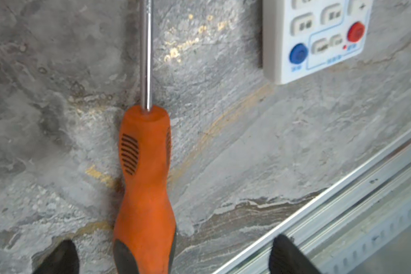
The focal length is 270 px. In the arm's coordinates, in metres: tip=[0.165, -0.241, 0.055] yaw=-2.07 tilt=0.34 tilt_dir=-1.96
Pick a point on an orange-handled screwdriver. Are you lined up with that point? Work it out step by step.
Orange-handled screwdriver: pixel (144, 208)
Going straight down, the gripper lands at: (151, 202)
Offset right in the image ≈ -0.002 m
Offset up in the image ≈ -0.002 m
Image right, in the arm's axes = (cos(yaw), sin(yaw)) = (cos(-2.07), sin(-2.07)) = (-0.479, -0.878)
Image up, in the arm's axes = (-sin(yaw), cos(yaw)) = (0.878, -0.479)
Move = offset right × image right + offset up × image up = -0.002 × (-0.479, -0.878) + (-0.002) × (0.878, -0.479) = (-0.001, 0.003) m
New position = tip + move = (0.165, -0.241) + (-0.001, 0.003) = (0.164, -0.238) m
Distance to move = √((-0.001)² + 0.003²) = 0.003 m
Lined up (within 0.02 m)? 0.003 < 0.02, so yes
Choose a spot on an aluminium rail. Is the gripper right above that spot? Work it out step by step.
Aluminium rail: pixel (381, 204)
Going straight down, the gripper lands at: (151, 202)
Offset right in the image ≈ 0.213 m
Offset up in the image ≈ -0.092 m
Image right, in the arm's axes = (cos(yaw), sin(yaw)) = (cos(-2.07), sin(-2.07)) = (-0.479, -0.878)
Image up, in the arm's axes = (-sin(yaw), cos(yaw)) = (0.878, -0.479)
Move = offset right × image right + offset up × image up = 0.213 × (-0.479, -0.878) + (-0.092) × (0.878, -0.479) = (-0.183, -0.143) m
New position = tip + move = (0.165, -0.241) + (-0.183, -0.143) = (-0.018, -0.384) m
Distance to move = √((-0.183)² + (-0.143)²) = 0.232 m
Lined up (within 0.02 m)? 0.232 ≥ 0.02, so no
